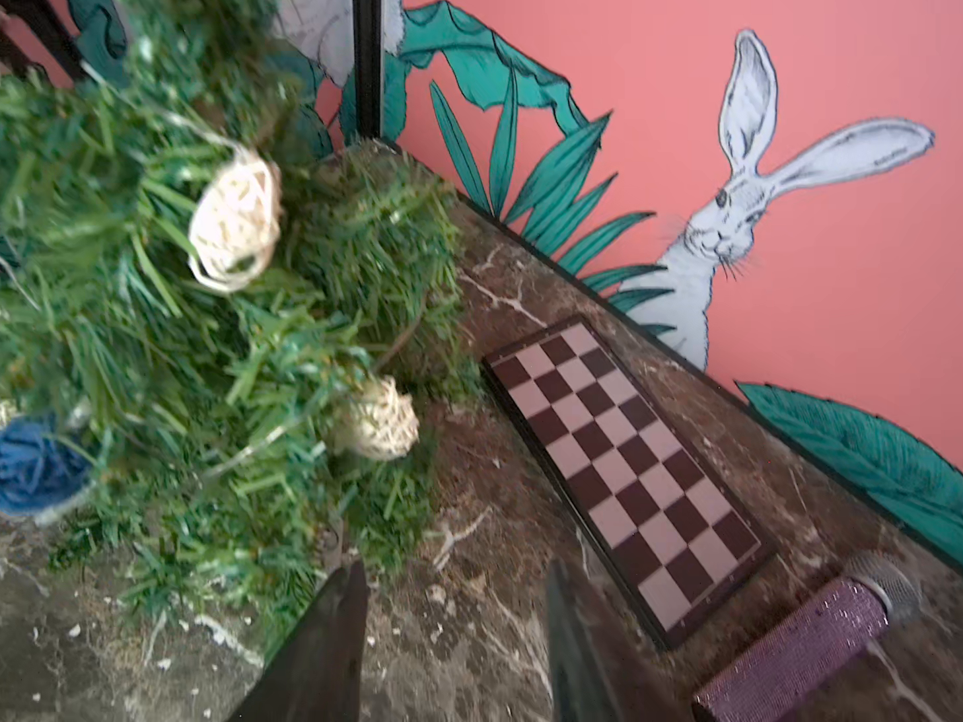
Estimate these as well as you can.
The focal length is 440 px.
Must the jaws be moved left so they line up with the checkerboard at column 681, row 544?
[A] No [B] Yes
[A]
Compute the distance along the gripper's forward axis from the finger tips to the woven ball at column 232, row 233.
[A] 2.2 inches [B] 3.5 inches
[A]
Measure the gap from the fingertips to the purple glittery cylinder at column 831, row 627.
[A] 28.4 inches [B] 46.5 inches [C] 17.3 inches
[C]
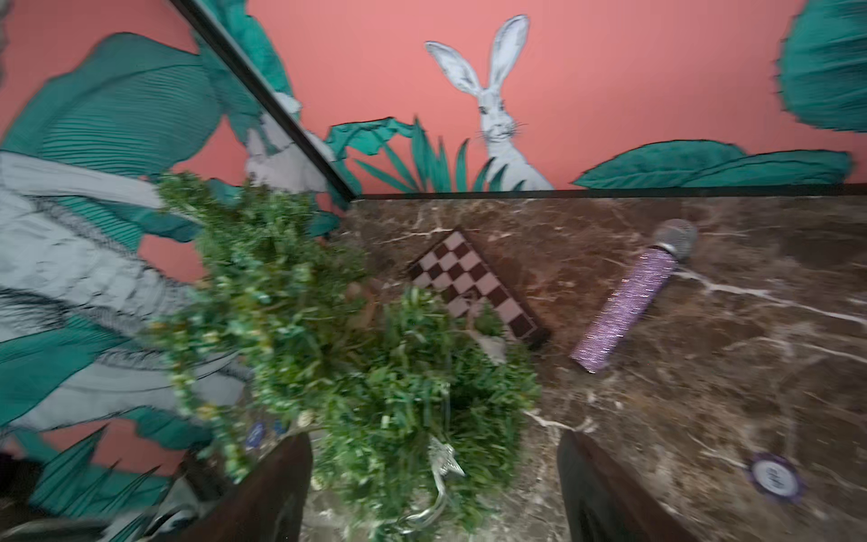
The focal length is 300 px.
Must the jaws be moved left so they line up with the purple poker chip at column 772, row 473?
[A] No [B] Yes
[A]
Compute the distance along the gripper's forward axis from the finger tips to the purple poker chip at column 772, row 473.
[A] 5.1 inches [B] 3.4 inches
[A]
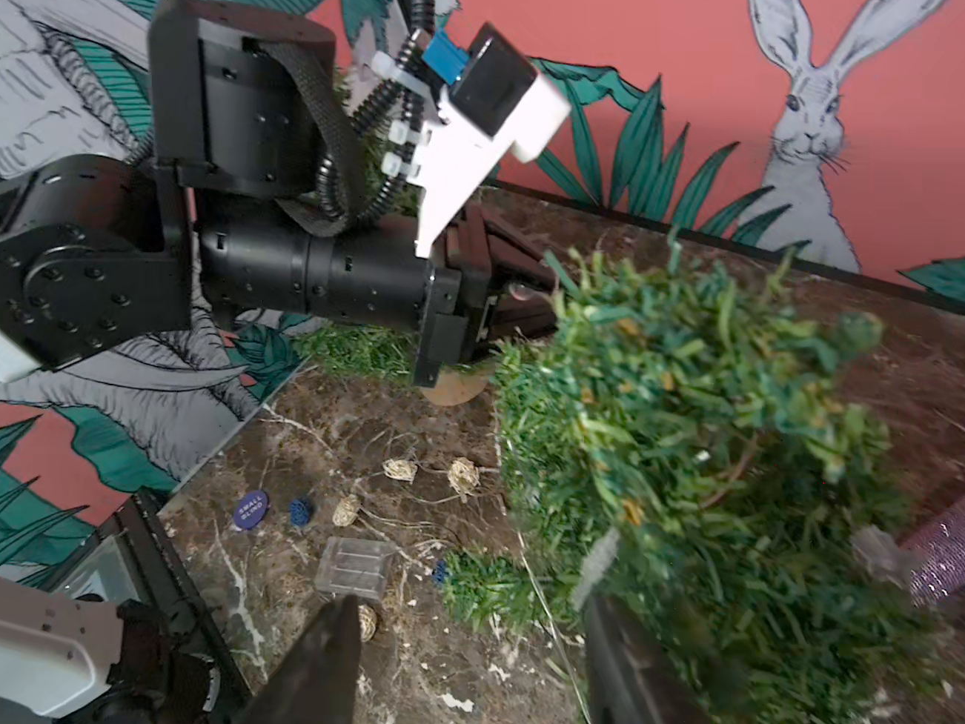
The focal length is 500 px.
Must the jaws be moved left so they line up with the glittery purple microphone?
[A] No [B] Yes
[A]
Compute the distance along the gripper's forward axis from the finger tips to the glittery purple microphone.
[A] 3.8 inches [B] 7.7 inches
[B]
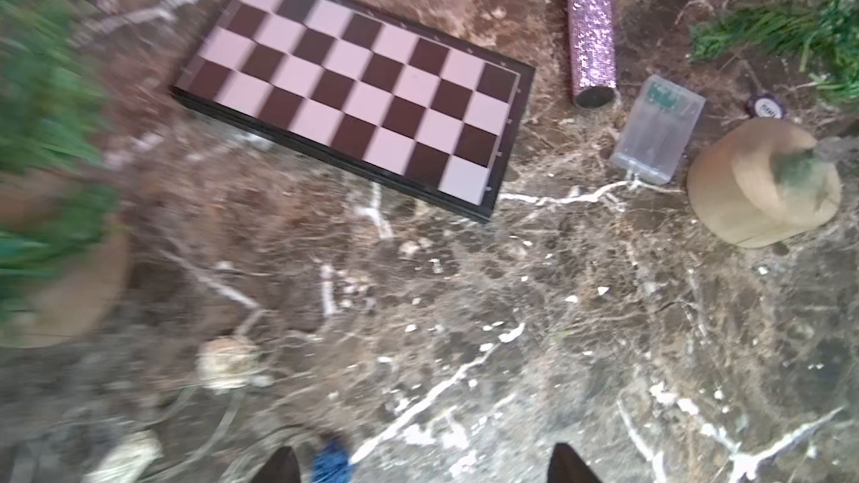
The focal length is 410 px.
Must the jaws be moved left so they line up with the purple glitter microphone?
[A] Yes [B] No
[B]
Compute the distance along the gripper's forward axis from the finger tips to the purple glitter microphone.
[A] 6.0 inches [B] 18.8 inches [C] 8.8 inches [D] 12.8 inches
[D]
